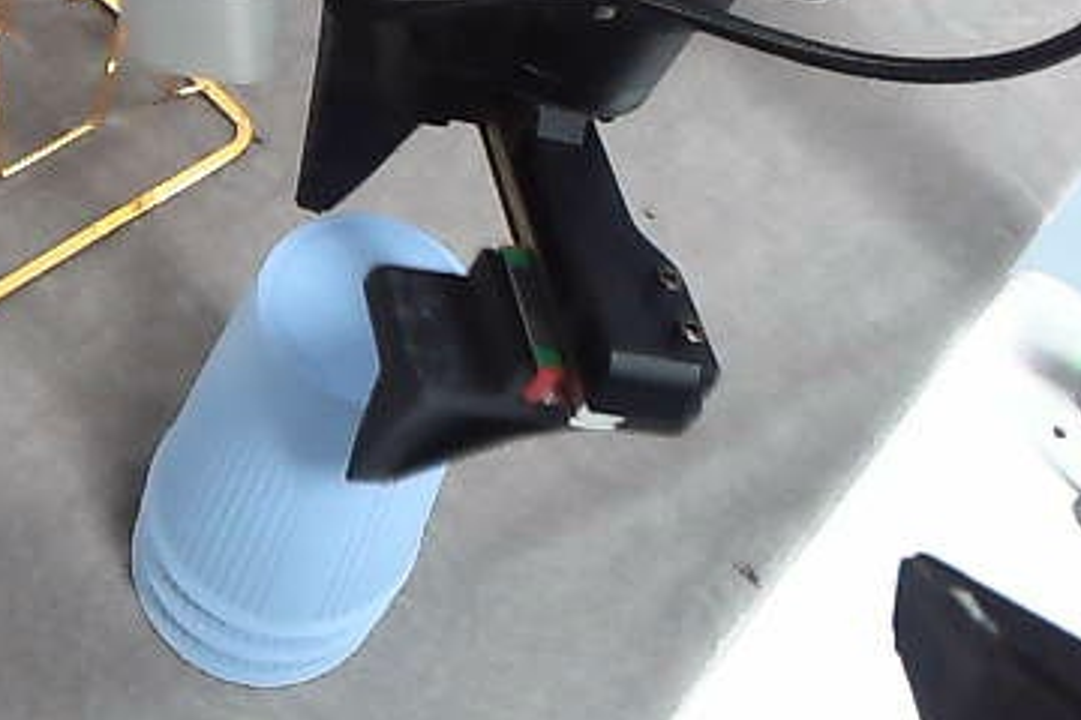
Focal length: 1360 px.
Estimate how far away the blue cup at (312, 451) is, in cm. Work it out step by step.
Actual size: about 7.0 cm
Opposite edges: (191, 391), (427, 509)
Apparent size = sqrt((427 - 191)^2 + (509 - 391)^2) = 264 px
Depth = focal length * actual size / apparent size = 1360 * 7.0 / 264 = 36.1 cm
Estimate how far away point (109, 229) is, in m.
0.50
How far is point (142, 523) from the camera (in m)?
0.42
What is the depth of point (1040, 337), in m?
0.59
